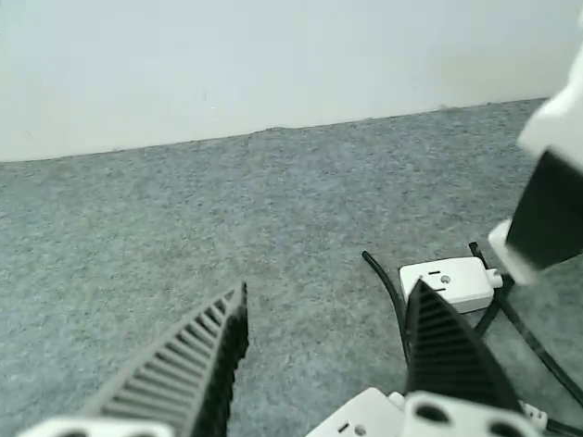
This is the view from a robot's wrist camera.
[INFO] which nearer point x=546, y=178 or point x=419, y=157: point x=546, y=178
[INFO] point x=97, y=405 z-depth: 0.08 m
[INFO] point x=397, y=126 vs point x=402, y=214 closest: point x=402, y=214
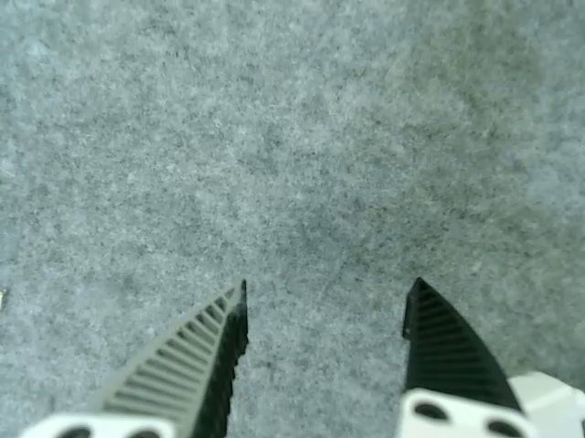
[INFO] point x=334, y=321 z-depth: 0.17 m
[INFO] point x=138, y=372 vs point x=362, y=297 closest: point x=138, y=372
